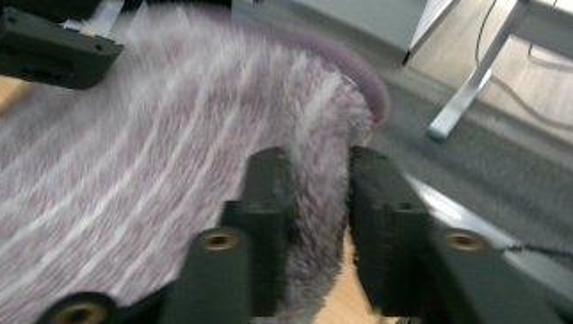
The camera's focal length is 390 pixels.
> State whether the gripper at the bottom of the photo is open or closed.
Partly open
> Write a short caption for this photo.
Gripper at a striped fuzzy cloth
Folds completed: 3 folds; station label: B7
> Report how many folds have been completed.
3 folds
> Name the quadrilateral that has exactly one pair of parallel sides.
A trapezoid (trapezium in British English)
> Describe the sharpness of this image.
The image is soft, with noticeable motion blur.
> Distance of the spot at pixel [376, 301] from the lens (centimeters)? Reply in plain English.
I'd say 7.9 centimeters.
